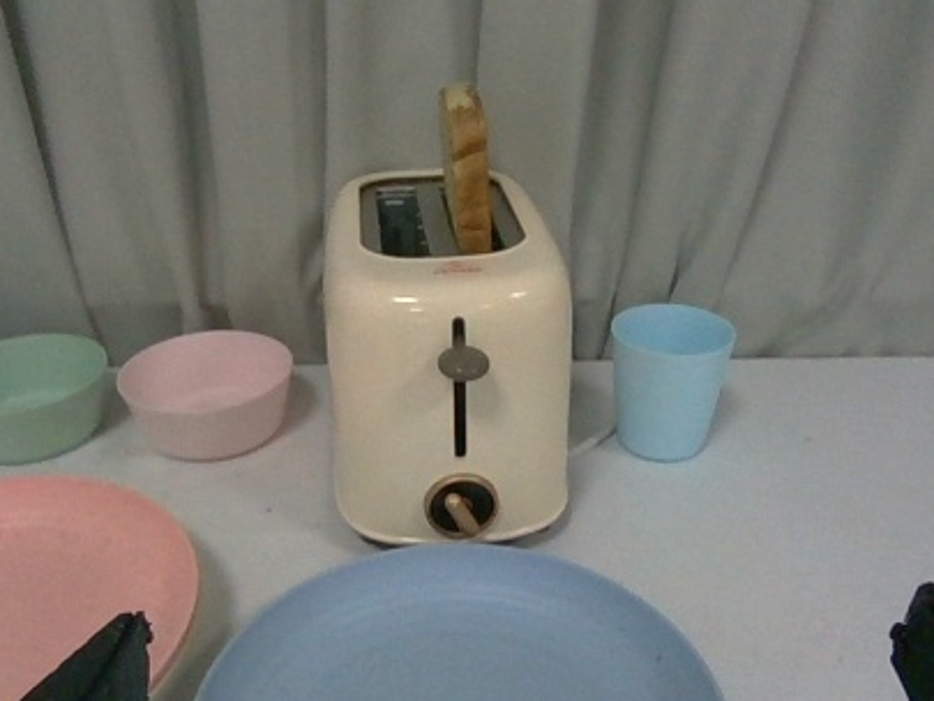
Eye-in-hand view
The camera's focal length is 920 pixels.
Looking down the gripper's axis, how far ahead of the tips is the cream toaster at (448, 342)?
32.8 cm
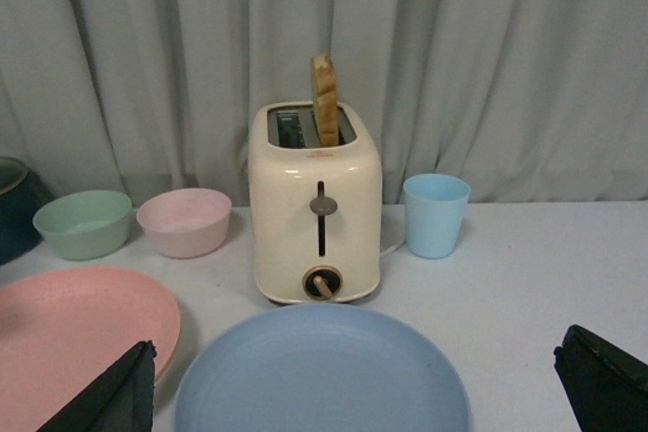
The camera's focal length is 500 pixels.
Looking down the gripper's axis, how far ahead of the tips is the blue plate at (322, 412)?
19.7 cm
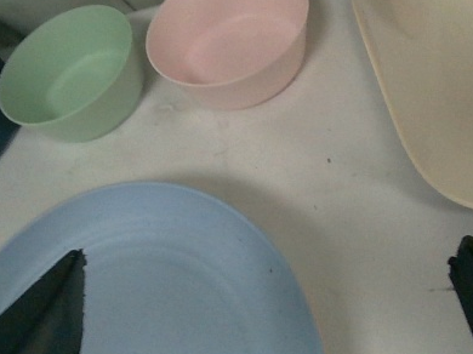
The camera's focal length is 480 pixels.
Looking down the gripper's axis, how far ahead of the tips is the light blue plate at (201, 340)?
9.6 cm
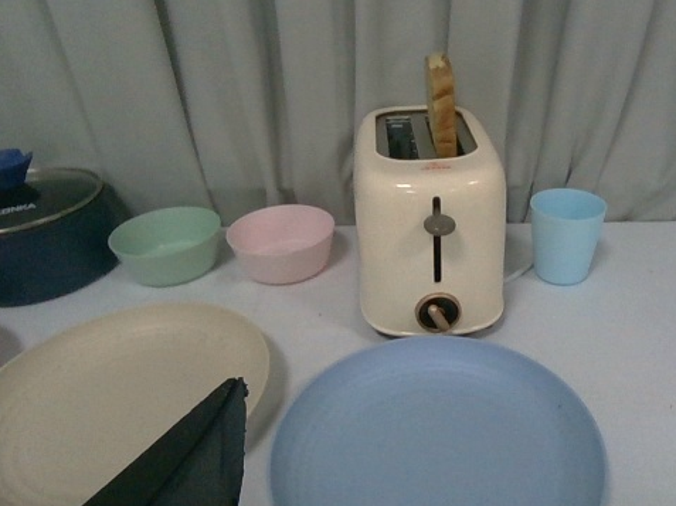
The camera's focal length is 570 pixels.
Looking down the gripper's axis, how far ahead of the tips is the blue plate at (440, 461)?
19.6 cm
